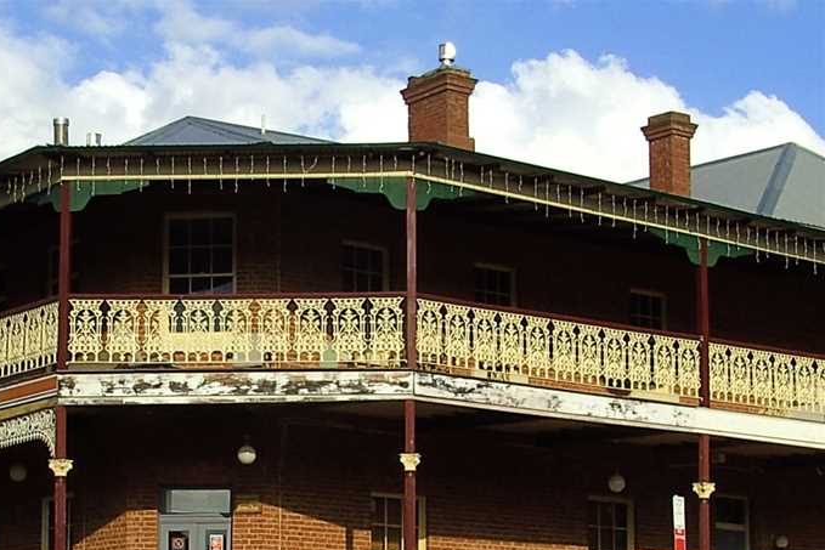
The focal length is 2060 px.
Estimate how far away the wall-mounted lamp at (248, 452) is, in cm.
2609.4
